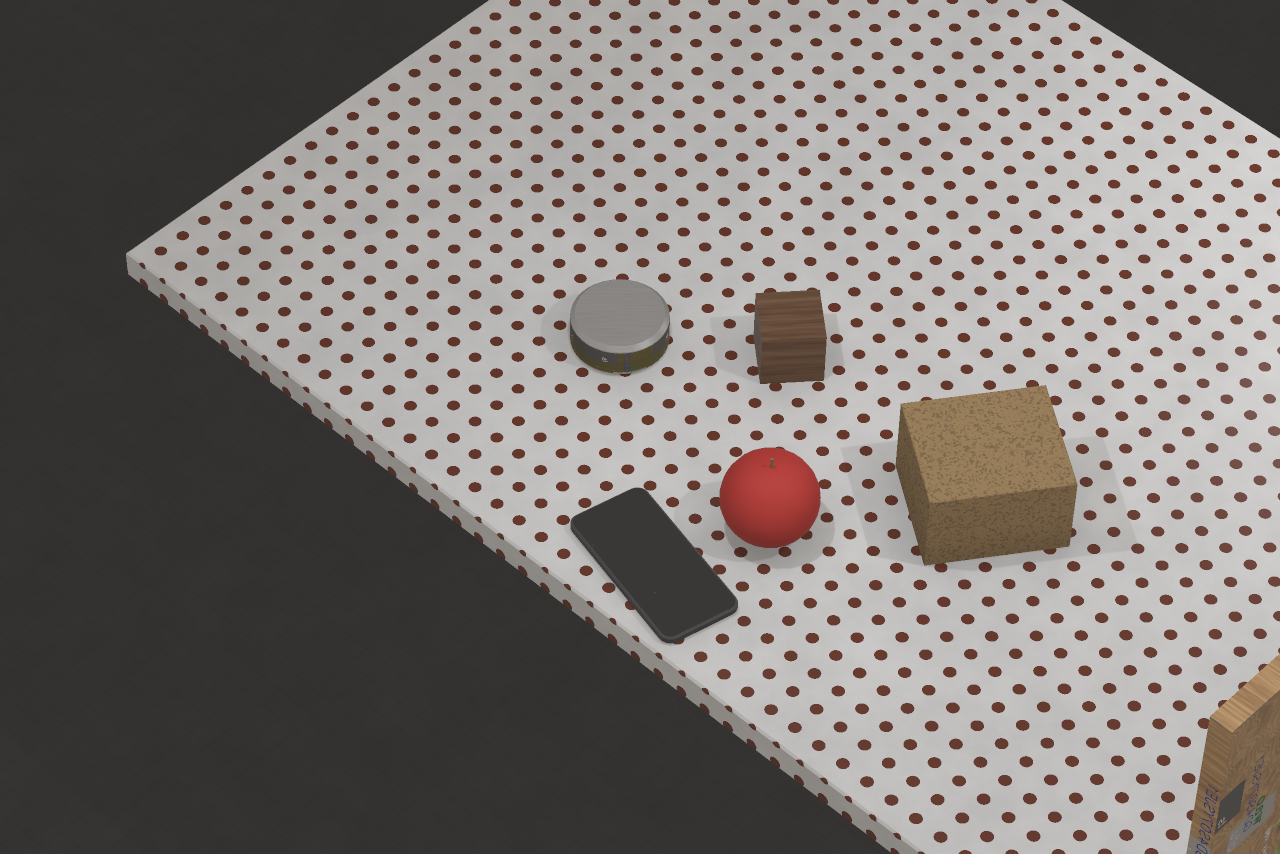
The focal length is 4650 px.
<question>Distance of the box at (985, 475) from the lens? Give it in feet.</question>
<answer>~12.4 feet</answer>
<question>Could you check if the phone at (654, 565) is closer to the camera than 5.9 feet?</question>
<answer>No</answer>
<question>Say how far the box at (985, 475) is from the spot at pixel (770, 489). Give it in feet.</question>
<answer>~0.6 feet</answer>
